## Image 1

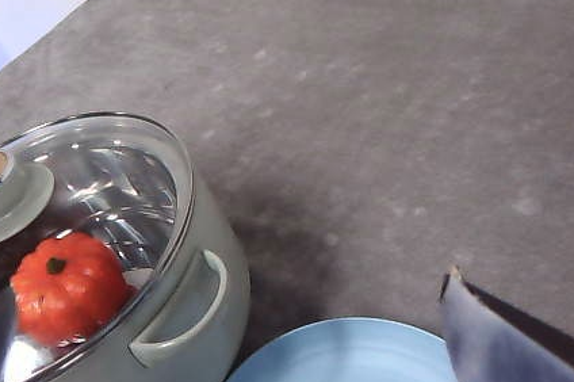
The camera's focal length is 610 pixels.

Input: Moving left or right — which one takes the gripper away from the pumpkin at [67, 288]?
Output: Right.
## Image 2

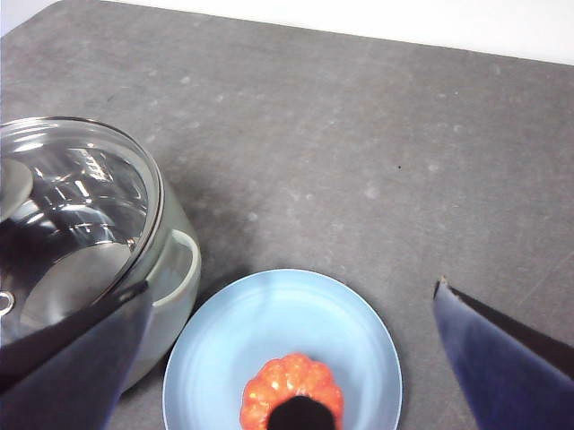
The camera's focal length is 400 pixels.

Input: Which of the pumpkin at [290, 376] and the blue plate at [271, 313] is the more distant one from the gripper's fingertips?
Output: The blue plate.
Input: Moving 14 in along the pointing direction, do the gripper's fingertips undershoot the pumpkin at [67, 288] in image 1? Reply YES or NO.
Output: NO.
